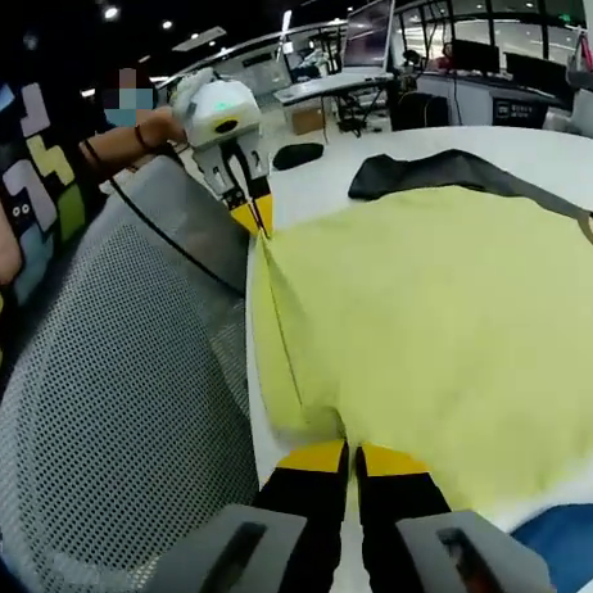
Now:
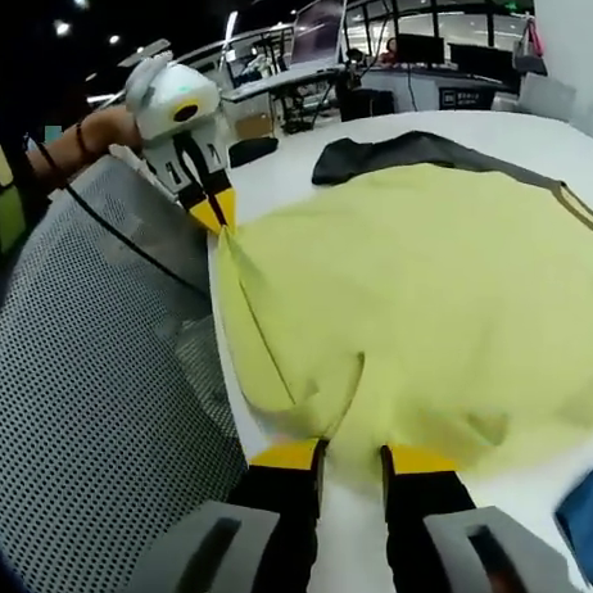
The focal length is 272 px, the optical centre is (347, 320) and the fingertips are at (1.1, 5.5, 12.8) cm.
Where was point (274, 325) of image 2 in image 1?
[295, 331]
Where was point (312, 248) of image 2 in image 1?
[337, 261]
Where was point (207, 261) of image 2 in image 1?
[246, 258]
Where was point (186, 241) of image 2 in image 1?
[230, 238]
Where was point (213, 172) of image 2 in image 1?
[255, 178]
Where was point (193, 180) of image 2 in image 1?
[236, 184]
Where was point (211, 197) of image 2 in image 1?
[251, 201]
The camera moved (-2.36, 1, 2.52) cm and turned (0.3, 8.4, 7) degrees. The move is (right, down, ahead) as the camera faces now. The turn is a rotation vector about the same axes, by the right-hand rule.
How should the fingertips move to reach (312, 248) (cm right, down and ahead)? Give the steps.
Same point in image 1: (337, 261)
Lens distortion: small
Corrected for the turn = (337, 261) rotated by (-0.3, -8.4, -7) degrees = (289, 266)
Disparity in x = 289 - 312 = -23 px
Pixels from centre = 289 - 347 = -58 px
Depth = (focal length * move right - pixels from centre * move ahead) / disparity = (272 * (-2.36) - (-58) * 2.52) / (-23) = (-641.92 - (-146.16)) / (-23) = -495.76 / (-23) = 21.6 cm
Right of the camera ≈ -2.8 cm
Down from the camera ≈ -5.9 cm
From the fingertips = (right, down, depth) - fingertips = (-2.8, -5.9, 21.6) - (1.1, 5.5, 12.8) = (-3.9, -11.4, 8.8) cm
Between the fingers? no
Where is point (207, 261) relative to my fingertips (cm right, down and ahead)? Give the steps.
Same point in image 1: (246, 258)
Lens distortion: too large to triangulate
Depth ≈ 25.1 cm
Right of the camera ≈ -14.6 cm
Down from the camera ≈ -6.2 cm
From the fingertips = (right, down, depth) - fingertips = (-14.6, -6.2, 25.1) - (1.1, 5.5, 12.8) = (-15.7, -11.7, 12.3) cm
Between the fingers? no
